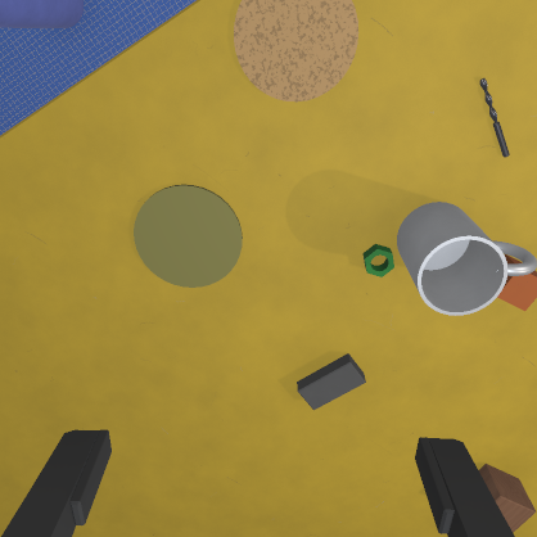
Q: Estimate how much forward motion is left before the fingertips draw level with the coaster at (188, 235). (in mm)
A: The forward distance from the fingertips along the tool axis to the coaster at (188, 235) is 367 millimeters.
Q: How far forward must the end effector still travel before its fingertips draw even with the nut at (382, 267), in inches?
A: To be level with the nut at (382, 267), the gripper must still advance 14.1 inches.
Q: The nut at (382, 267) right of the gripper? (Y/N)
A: Y
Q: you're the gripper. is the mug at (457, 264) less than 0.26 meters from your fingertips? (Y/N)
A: N
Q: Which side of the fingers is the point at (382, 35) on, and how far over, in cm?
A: Lining my fingers up with the point at (382, 35) takes a sideways move of 8.8 centimeters to the right.
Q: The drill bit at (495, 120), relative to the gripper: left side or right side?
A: The side of the gripper that the drill bit at (495, 120) is on is the right.
